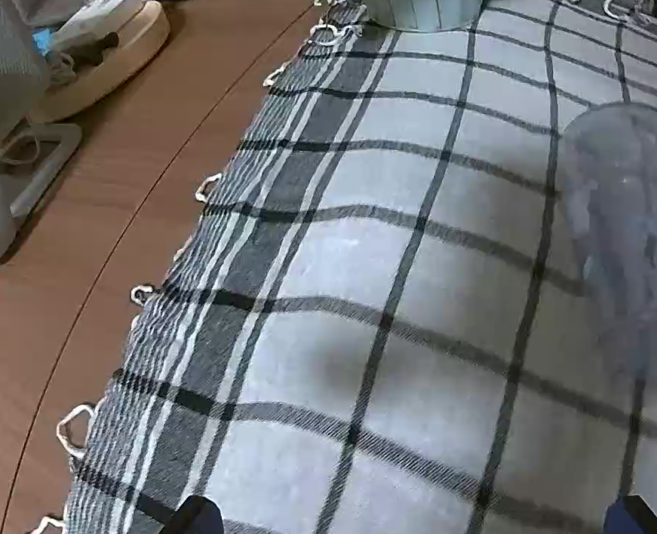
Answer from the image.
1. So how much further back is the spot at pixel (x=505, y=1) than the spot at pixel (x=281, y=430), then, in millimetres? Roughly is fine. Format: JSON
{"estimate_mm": 166}
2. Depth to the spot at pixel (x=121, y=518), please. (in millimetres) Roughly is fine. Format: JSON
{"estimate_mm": 182}
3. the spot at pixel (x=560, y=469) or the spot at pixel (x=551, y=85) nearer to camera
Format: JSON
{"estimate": "spot at pixel (x=560, y=469)"}
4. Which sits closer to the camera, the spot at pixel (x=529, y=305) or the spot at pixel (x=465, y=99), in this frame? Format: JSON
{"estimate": "spot at pixel (x=529, y=305)"}
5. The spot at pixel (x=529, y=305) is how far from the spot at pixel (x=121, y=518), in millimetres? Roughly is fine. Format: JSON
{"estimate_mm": 218}
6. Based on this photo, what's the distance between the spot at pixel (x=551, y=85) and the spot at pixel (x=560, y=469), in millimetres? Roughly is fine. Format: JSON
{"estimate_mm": 254}
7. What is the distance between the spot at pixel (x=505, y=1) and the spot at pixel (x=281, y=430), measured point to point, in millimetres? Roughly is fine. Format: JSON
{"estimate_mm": 398}
